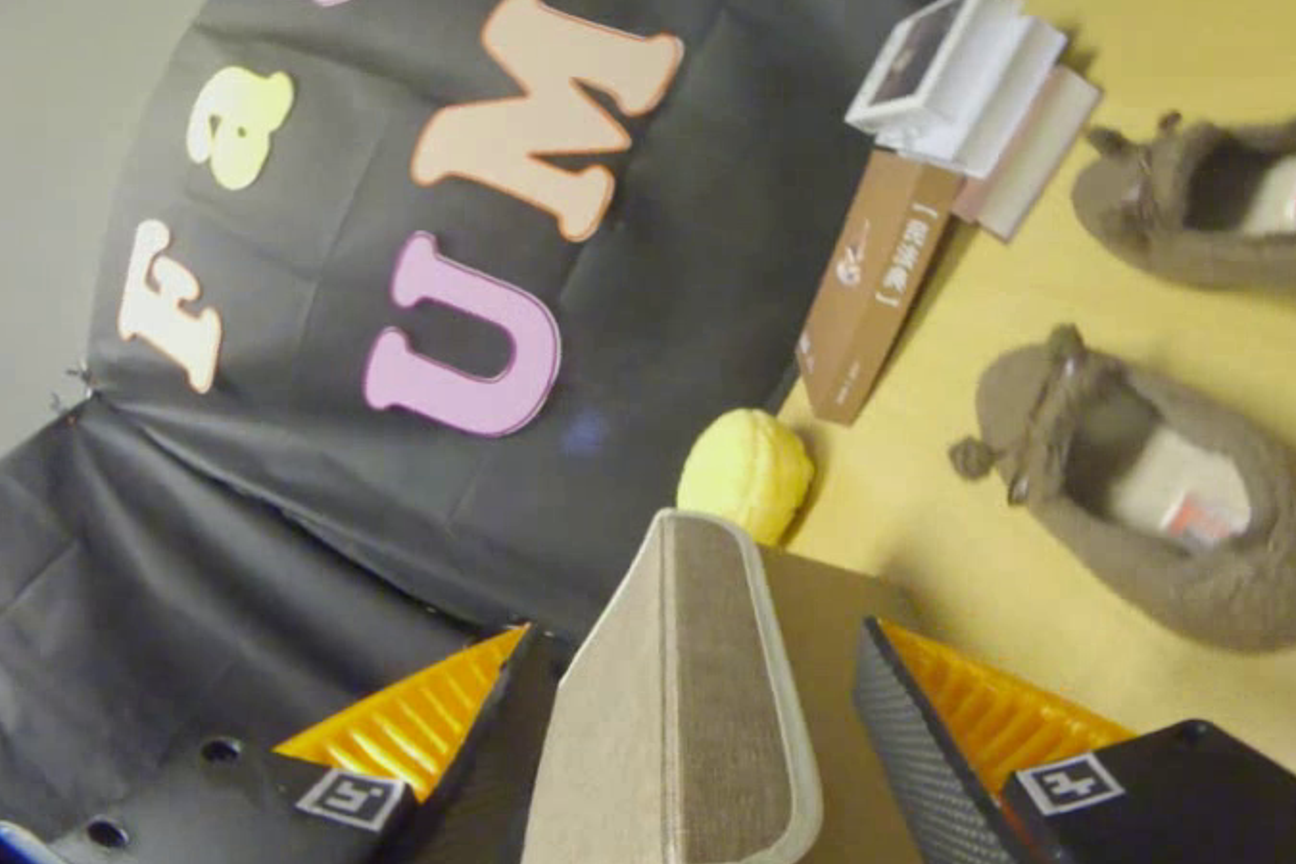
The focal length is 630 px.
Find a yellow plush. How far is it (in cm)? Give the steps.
Pixel: (745, 467)
Endpoints: (694, 447), (804, 495)
Size in pixels = sqrt((804 - 694)**2 + (495 - 447)**2) = 120 px
Actual size ~ 11.6 cm
Distance = focal length * actual size / size in pixels = 630 * 11.6 / 120 = 60.9 cm
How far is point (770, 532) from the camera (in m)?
0.585
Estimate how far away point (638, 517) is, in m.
1.030
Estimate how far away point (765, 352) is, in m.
0.942
